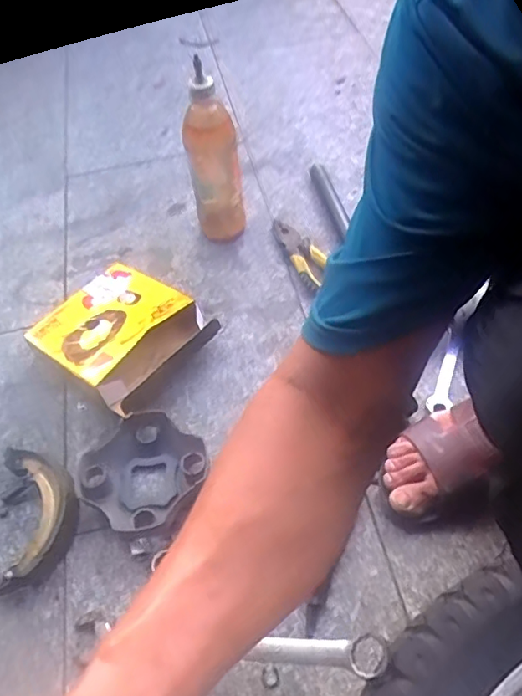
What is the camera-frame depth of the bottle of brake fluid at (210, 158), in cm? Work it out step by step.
Edge pixels: (194, 53), (232, 239)
Actual size across the line of sight: about 23.7 cm
Apparent size = sqrt((232 - 194)^2 + (239 - 53)^2) = 190 px
Focal length: about 550 px
Depth = focal length * actual size / apparent size = 550 * 23.7 / 190 = 68.6 cm
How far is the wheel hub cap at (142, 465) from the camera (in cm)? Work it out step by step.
Edge pixels: (200, 437), (110, 528)
Actual size across the line of sight: about 13.1 cm
Apparent size = sqrt((200 - 110)^2 + (528 - 437)^2) = 128 px
Depth = focal length * actual size / apparent size = 550 * 13.1 / 128 = 56.3 cm
